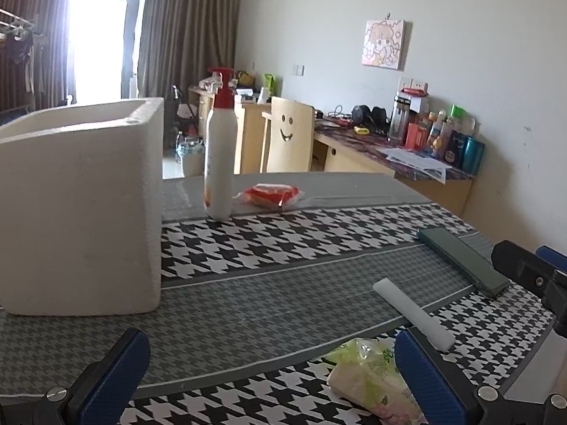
What displacement of the red-and-white snack packet @ column 272, row 195, in camera-frame left/right, up/down and forward/back, would make it coincide with the white pump bottle @ column 219, row 164?
Answer:
Left: 6.7 cm, up: 2.7 cm, back: 8.1 cm
In the image, going from the soft green-and-white tissue pack to the red-and-white snack packet, is the direction up or down?
Answer:
Up
To bring the white pump bottle to the white foam box @ column 77, row 207, should the robot move it toward the left or the right side of the image?
Answer:
Left
In this wrist-camera shot, is the soft green-and-white tissue pack to the right or the left of the white pump bottle?
Answer:
Right
Up or down in the image: which way must the white foam box @ column 77, row 207 move to reach the soft green-and-white tissue pack?
Answer:
Down
Check this for me: is the white pump bottle wider than 7.3 cm?
Answer:
No
Taking the soft green-and-white tissue pack as the reference, is the red-and-white snack packet closer or farther from the camera's point of view?
Answer:
Farther
